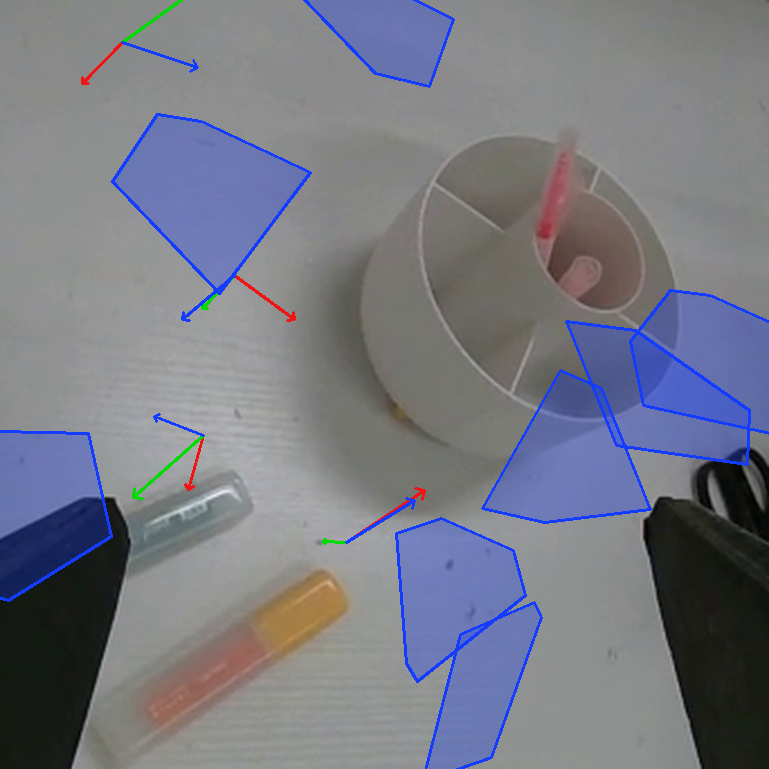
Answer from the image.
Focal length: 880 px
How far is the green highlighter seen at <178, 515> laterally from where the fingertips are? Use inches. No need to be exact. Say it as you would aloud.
left by four inches
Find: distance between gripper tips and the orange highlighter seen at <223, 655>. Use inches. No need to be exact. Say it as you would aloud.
ten inches
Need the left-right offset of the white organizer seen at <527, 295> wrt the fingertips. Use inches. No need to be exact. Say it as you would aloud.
right by two inches
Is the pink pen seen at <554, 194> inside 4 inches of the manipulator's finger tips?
no
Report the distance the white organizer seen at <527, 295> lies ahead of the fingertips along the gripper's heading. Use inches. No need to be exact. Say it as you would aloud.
eight inches
